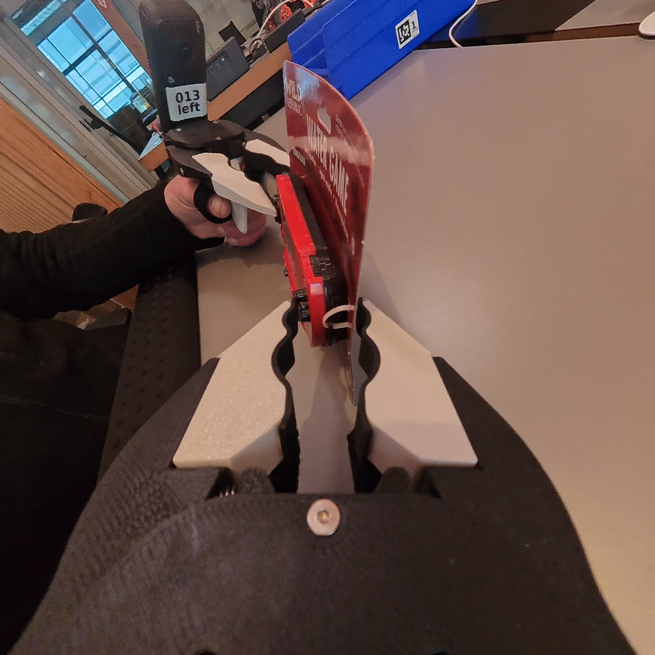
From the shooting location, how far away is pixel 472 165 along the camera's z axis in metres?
0.254

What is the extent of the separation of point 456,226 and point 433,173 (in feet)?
0.287

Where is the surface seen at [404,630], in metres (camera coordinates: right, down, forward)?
(0.011, 0.042, 0.038)

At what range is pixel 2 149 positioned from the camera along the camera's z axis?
20.34 inches

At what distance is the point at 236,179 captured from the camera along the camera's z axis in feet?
0.751

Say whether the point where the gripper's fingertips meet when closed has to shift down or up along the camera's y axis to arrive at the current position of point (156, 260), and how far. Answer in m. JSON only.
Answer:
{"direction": "up", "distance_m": 0.075}

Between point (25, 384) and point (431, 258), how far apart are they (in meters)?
0.381

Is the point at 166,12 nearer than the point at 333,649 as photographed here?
No

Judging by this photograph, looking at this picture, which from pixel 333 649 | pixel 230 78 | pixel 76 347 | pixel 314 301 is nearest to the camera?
pixel 333 649

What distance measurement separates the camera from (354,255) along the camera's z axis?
10.6 centimetres

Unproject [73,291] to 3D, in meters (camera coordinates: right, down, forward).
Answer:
(-0.351, -0.049, 0.379)

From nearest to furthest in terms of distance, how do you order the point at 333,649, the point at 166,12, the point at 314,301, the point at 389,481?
the point at 333,649, the point at 389,481, the point at 314,301, the point at 166,12

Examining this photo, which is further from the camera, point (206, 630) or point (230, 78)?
point (230, 78)

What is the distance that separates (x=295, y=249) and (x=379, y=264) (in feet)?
0.360

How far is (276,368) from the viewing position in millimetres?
88

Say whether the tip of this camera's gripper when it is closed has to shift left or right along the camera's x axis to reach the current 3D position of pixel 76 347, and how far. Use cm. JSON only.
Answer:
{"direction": "left", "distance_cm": 29.5}

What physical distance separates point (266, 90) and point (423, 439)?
2.893 ft

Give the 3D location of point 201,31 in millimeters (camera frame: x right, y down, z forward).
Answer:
(-104, -246, 228)

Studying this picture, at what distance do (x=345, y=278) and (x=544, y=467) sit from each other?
0.406 ft

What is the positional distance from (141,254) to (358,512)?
1.369 feet

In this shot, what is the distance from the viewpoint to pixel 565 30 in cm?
30.5

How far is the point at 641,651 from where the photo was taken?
0.089m

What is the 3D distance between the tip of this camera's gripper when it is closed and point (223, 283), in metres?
0.238

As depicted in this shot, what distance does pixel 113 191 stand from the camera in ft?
11.981

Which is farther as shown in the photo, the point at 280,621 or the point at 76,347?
the point at 76,347

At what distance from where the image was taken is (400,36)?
46.4 centimetres

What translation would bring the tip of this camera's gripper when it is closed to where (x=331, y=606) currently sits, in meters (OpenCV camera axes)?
(0.000, 0.055, -0.113)
